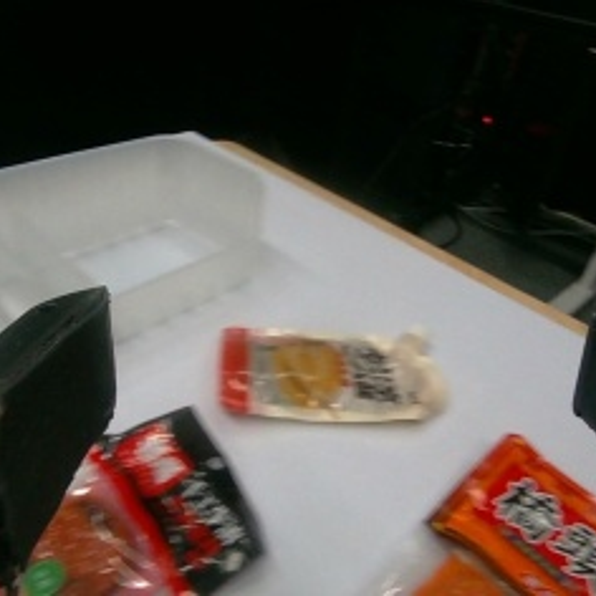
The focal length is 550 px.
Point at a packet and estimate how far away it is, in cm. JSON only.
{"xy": [299, 375], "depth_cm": 38.0}
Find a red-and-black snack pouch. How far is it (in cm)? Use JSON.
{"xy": [165, 453], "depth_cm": 32.3}
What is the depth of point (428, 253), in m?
0.597
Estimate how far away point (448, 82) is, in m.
1.557
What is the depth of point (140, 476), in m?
0.310
